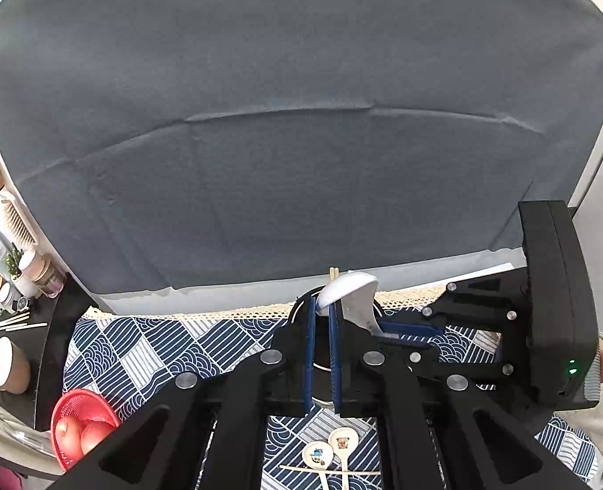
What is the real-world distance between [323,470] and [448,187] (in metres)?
0.449

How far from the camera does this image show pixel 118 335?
40.5 centimetres

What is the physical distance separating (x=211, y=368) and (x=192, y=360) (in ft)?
0.116

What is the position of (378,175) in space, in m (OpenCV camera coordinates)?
(0.101, -0.092, 0.343)

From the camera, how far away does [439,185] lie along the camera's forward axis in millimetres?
362

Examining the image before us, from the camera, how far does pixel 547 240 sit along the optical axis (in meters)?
0.076

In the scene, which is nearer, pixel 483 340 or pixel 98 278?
pixel 483 340

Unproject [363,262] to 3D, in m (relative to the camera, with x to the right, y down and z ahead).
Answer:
(0.112, 0.031, 0.483)

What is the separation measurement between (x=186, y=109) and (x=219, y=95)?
0.134 feet

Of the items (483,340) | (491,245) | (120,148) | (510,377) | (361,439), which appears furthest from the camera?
(491,245)

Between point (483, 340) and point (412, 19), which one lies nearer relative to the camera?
point (412, 19)

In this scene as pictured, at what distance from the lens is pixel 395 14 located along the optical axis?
0.190m

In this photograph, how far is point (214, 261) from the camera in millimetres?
436

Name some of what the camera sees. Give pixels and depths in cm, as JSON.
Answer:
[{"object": "grey backdrop", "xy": [299, 125], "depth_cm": 28.3}]

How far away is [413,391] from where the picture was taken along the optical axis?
63 mm

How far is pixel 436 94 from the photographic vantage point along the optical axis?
0.849 feet

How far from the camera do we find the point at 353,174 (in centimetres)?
33.8

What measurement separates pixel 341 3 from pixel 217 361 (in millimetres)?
497
